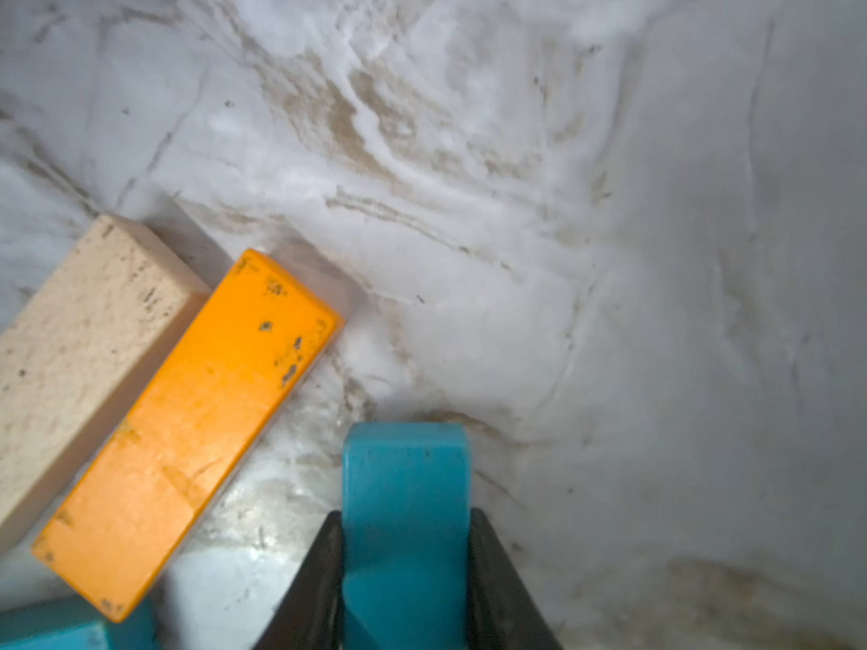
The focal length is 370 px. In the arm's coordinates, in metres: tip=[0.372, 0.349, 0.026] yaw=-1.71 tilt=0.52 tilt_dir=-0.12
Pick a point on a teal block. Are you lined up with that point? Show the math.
Teal block: at (406, 473)
Spot straight below the gripper: (408, 530)
Error right in the image ≈ -0.001 m
Error up in the image ≈ 0.018 m
Image right, in the arm's axes = (cos(yaw), sin(yaw)) = (cos(-1.71), sin(-1.71)) = (-0.139, -0.990)
Image up, in the arm's axes = (-sin(yaw), cos(yaw)) = (0.990, -0.139)
Move = error right × image right + error up × image up = -0.001 × (-0.139, -0.990) + 0.018 × (0.990, -0.139) = (0.018, -0.002) m
Goal = tip + move = (0.372, 0.349) + (0.018, -0.002) = (0.390, 0.347) m
Length of the move = √(0.018² + (-0.002)²) = 0.018 m
Lined up (within 0.02 m)? 0.018 < 0.02, so yes
